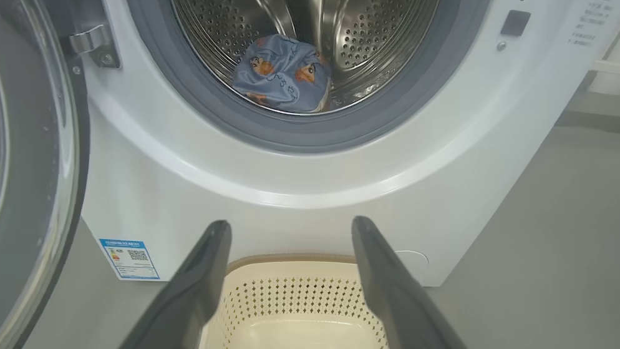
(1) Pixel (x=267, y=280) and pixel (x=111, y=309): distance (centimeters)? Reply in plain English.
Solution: About 26.4 cm.
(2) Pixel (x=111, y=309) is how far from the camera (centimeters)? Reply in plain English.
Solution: That's 48.1 cm.
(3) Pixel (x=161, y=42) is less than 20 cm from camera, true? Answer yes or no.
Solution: no
